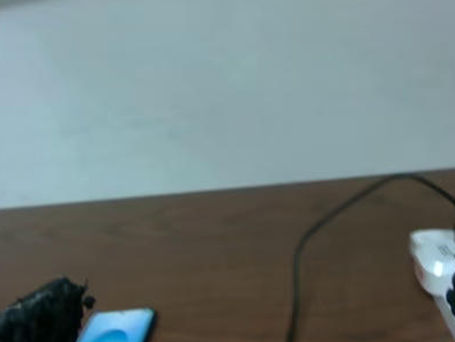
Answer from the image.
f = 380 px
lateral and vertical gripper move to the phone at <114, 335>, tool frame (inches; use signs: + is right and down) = -6, 10
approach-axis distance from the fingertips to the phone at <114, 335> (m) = 0.20
